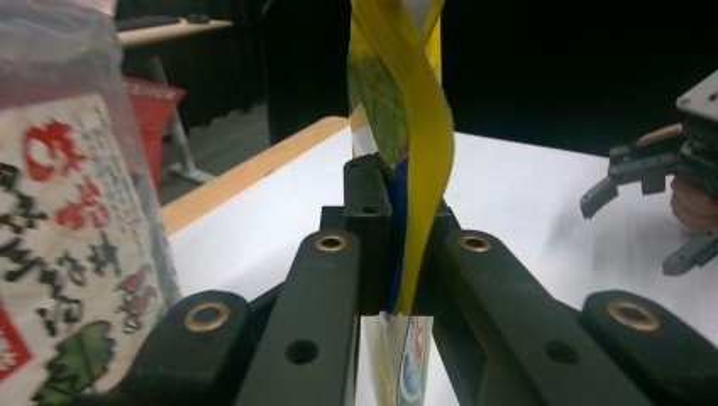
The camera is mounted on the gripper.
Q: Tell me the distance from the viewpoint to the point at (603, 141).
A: 0.652 meters
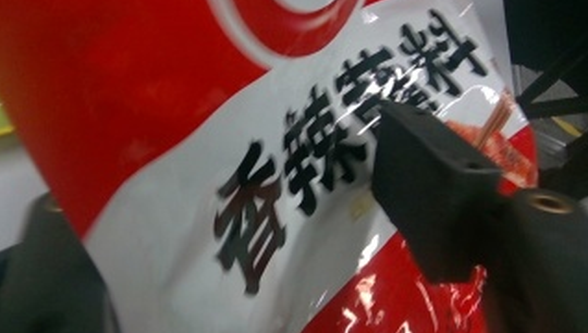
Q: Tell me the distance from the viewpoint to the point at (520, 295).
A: 0.068 meters
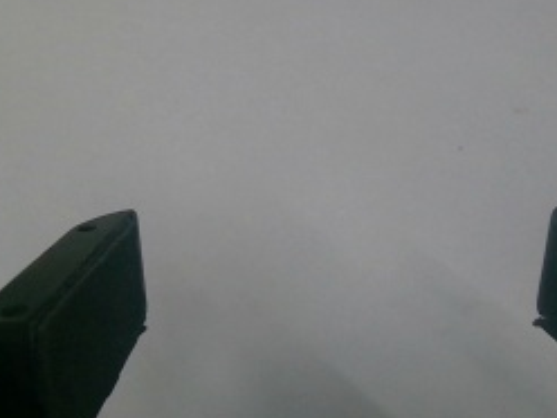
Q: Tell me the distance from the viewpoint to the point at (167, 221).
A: 0.156 meters
